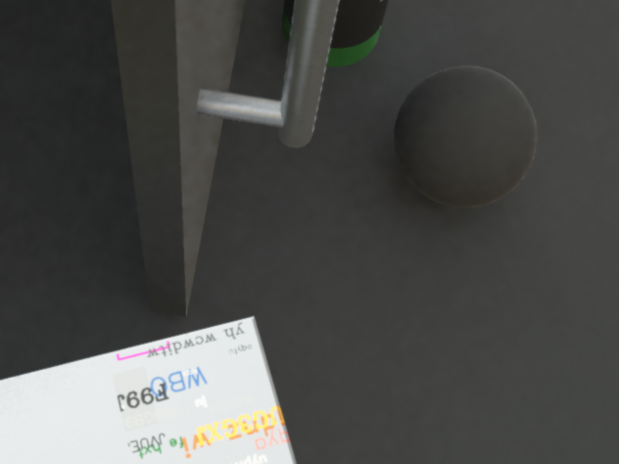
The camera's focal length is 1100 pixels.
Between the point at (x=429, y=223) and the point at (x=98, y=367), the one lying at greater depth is the point at (x=429, y=223).
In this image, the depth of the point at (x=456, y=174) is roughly 41 centimetres.
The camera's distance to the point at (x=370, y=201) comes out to 45 centimetres.
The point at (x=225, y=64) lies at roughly 42 centimetres from the camera.
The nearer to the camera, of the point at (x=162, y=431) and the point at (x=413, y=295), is the point at (x=162, y=431).
